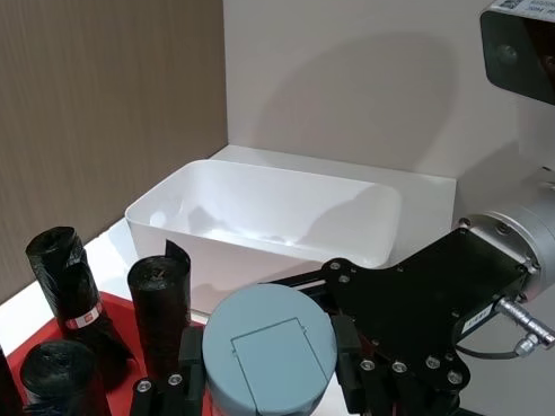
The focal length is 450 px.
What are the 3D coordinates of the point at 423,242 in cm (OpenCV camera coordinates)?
(21.8, 5.2, 68.1)

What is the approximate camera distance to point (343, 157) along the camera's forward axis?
0.939 meters

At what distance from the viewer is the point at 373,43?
0.821m

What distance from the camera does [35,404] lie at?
0.782 feet

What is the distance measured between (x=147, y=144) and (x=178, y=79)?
14.2 cm

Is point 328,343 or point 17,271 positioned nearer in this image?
point 328,343

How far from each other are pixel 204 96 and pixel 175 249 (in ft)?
1.997

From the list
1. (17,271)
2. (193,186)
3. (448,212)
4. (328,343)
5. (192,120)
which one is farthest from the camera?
(192,120)

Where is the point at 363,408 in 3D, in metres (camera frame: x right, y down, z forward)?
(0.030, 0.070, 0.159)

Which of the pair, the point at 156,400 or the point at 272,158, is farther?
the point at 272,158

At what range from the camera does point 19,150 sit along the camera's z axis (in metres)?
0.518

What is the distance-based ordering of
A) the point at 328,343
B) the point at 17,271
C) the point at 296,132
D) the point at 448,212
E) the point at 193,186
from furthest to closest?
1. the point at 296,132
2. the point at 448,212
3. the point at 193,186
4. the point at 17,271
5. the point at 328,343

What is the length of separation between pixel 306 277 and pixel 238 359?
8.9 centimetres

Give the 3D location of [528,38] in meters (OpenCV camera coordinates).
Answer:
(0.098, -0.067, 0.177)

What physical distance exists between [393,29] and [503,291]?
680 mm

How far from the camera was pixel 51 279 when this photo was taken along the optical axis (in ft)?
1.160

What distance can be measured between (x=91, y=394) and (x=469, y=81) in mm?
777

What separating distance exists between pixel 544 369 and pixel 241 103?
35.19 inches

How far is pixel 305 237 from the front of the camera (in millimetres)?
650

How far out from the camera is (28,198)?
544mm

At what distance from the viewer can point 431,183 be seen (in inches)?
34.18

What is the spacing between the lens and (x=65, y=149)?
0.585m
